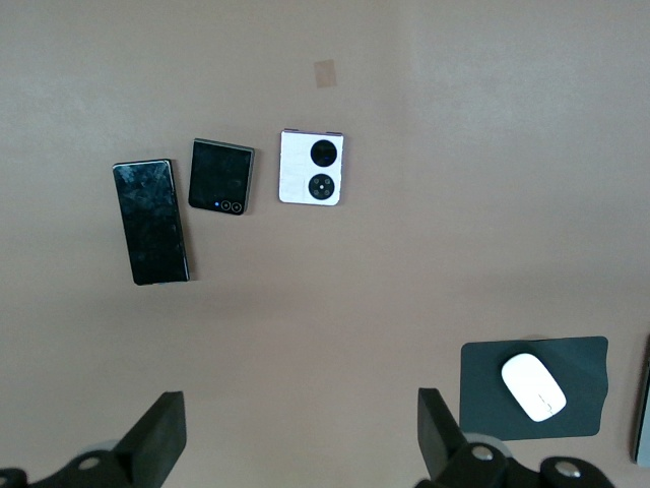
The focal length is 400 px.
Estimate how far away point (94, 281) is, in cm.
52.0
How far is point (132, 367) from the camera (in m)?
0.547
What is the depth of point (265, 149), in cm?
48.5
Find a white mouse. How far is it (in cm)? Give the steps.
Position in the image: (533, 386)
Opposite edges: (516, 399), (550, 373)
Apparent size = sqrt((550 - 516)^2 + (399 - 373)^2) = 43 px
Real size: about 5.7 cm
Depth = focal length * real size / apparent size = 400 * 5.7 / 43 = 53.0 cm
